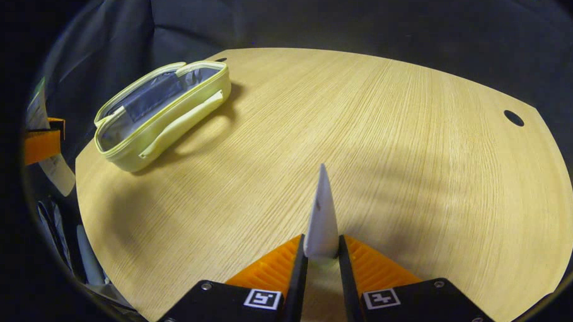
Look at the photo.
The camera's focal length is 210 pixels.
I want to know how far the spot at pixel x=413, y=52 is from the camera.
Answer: 36.9 centimetres.
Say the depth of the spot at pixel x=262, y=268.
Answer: 10.4 centimetres.
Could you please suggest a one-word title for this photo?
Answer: Gripper
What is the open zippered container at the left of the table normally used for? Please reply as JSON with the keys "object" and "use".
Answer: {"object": "zippered pouch", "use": "holding and carrying small items such as pens and pencils"}
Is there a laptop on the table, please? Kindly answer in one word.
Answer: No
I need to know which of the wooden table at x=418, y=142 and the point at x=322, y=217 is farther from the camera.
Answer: The wooden table.
